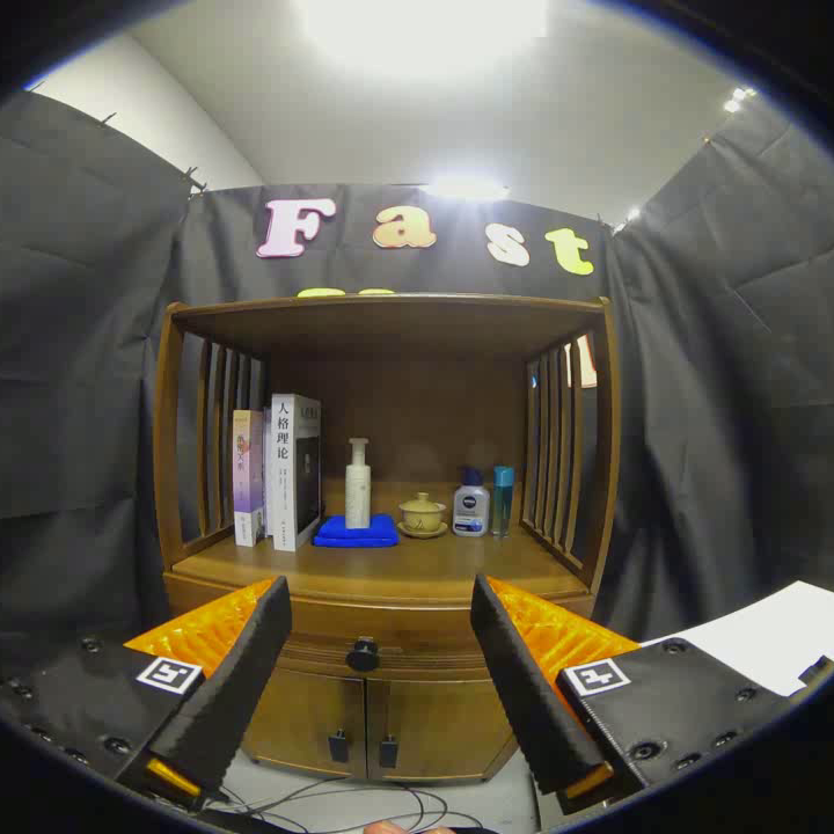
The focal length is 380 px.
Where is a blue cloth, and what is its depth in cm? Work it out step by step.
Position in the image: (333, 536)
Opposite edges: (317, 530), (396, 530)
Apparent span = 396 - 317 = 79 px
Real span ≈ 12.4 cm
Depth = focal length · real span / apparent span = 380 · 12.4 / 79 = 59.6 cm
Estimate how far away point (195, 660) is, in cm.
7.0
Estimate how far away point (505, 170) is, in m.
1.28
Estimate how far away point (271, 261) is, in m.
1.08
